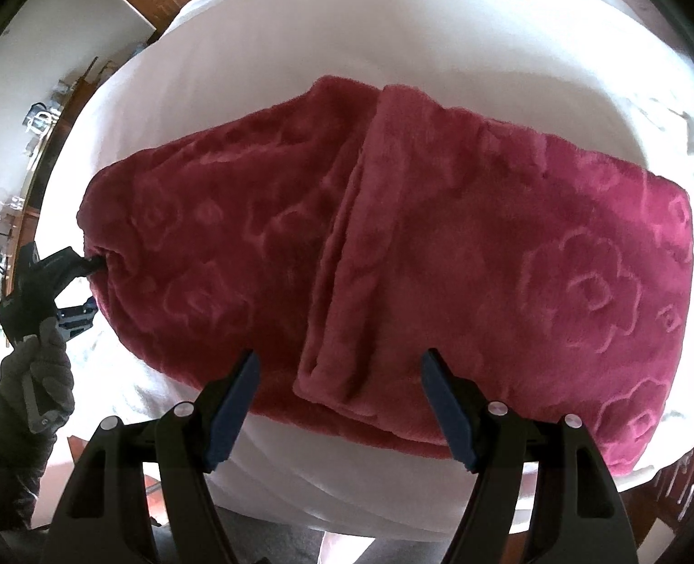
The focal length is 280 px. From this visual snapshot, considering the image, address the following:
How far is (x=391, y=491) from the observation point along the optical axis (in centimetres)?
18.9

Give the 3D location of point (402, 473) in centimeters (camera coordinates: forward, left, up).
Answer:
(18.9, -4.7, -15.7)

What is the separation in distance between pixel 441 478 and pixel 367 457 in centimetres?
6.6

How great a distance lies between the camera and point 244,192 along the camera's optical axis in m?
0.188

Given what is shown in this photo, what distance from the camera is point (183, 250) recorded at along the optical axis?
20.5 cm

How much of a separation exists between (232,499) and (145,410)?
0.547 feet

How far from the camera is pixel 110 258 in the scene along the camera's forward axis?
202 mm

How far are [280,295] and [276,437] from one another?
13.6 cm

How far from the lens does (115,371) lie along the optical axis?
293 millimetres

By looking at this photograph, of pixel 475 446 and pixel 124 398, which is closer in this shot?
pixel 475 446

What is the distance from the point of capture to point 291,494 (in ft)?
0.687

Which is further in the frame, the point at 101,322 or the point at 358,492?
the point at 101,322

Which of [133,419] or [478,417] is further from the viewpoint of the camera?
[133,419]

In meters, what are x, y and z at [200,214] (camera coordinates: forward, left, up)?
(0.199, 0.117, 0.055)

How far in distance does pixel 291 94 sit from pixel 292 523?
0.423 meters

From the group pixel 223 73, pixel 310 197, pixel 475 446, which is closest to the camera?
pixel 475 446

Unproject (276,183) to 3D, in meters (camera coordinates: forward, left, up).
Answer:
(0.182, 0.048, 0.068)

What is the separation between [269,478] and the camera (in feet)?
0.712

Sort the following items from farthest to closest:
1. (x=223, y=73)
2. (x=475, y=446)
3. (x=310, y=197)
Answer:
(x=223, y=73), (x=310, y=197), (x=475, y=446)

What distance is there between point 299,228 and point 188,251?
0.335 feet

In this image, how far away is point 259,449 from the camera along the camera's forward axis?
8.78 inches

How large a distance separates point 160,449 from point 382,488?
206 mm

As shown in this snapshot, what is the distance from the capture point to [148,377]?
27.2 cm
